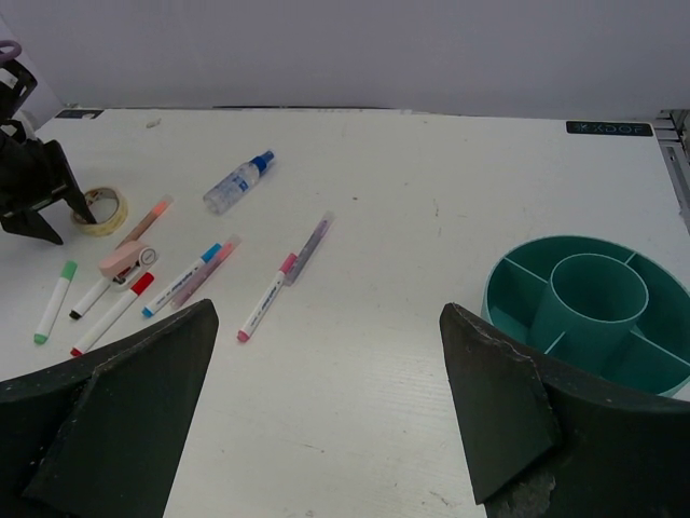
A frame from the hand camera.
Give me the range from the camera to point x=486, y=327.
121 mm.
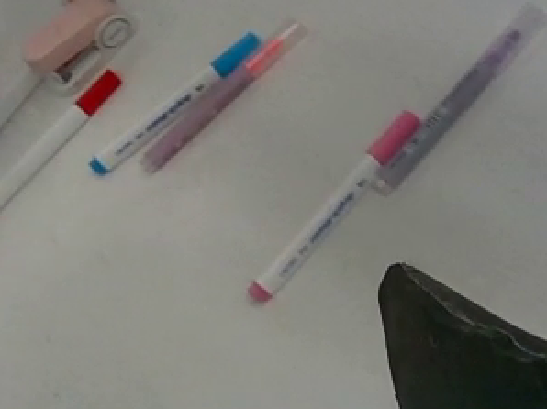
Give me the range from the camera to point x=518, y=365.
96 mm.
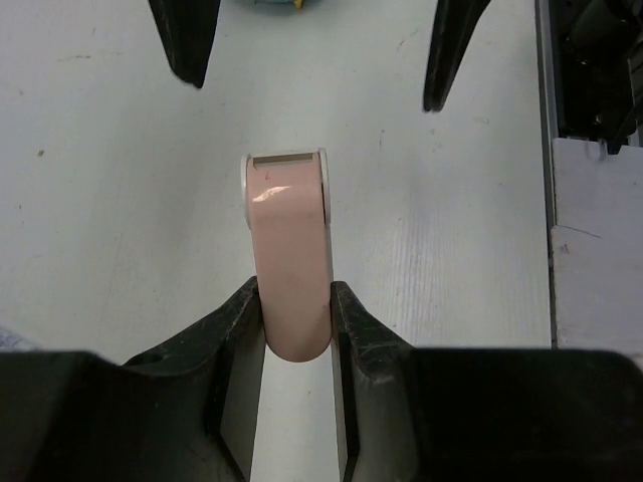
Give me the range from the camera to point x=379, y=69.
399 mm.
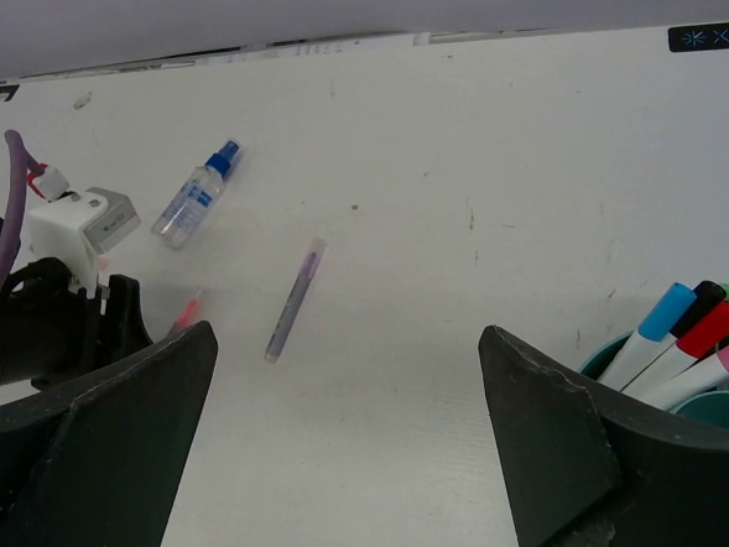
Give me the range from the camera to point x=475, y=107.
483 mm.
